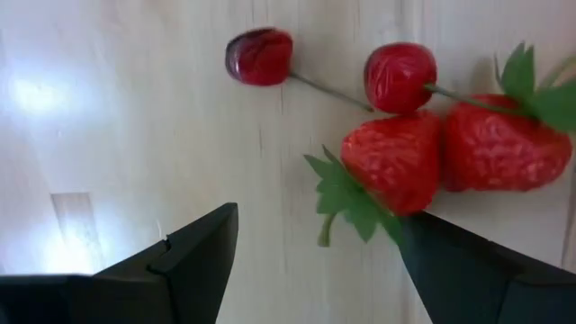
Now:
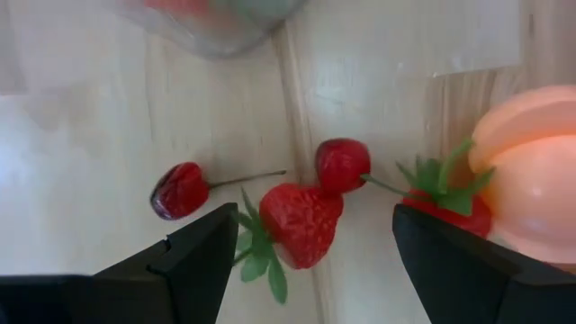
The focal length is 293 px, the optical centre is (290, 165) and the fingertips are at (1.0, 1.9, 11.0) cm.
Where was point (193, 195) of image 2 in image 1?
[274, 70]
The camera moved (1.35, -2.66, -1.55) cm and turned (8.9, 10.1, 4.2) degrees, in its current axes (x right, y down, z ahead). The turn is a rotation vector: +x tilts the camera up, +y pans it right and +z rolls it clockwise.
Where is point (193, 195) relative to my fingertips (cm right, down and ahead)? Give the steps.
In image 1: (274, 70)
Lens distortion: small
Corrected for the turn = (274, 70) rotated by (-8.9, -10.1, -4.2) degrees = (217, 120)
Shift in y = 120 - 195 = -75 px
Pixels from centre = 120 - 165 = -45 px
Depth = (focal length * move down - pixels from centre * move ahead) / shift = (293 * (-2.66) - (-45) * (-1.55)) / (-75) = (-779.38 - 69.75) / (-75) = -849.13 / (-75) = 11.3 cm
Right of the camera = (x - centre x) * depth / focal length = (193 - 290) * 11.3 / 293 = -3.7 cm
Down from the camera = (y - centre y) * depth / focal length = (195 - 165) * 11.3 / 293 = 1.2 cm
From the fingertips = (right, down, depth) - fingertips = (-3.7, 1.2, 11.3) - (1.0, 1.9, 11.0) = (-4.7, -0.7, 0.3) cm
Between the fingers? maybe
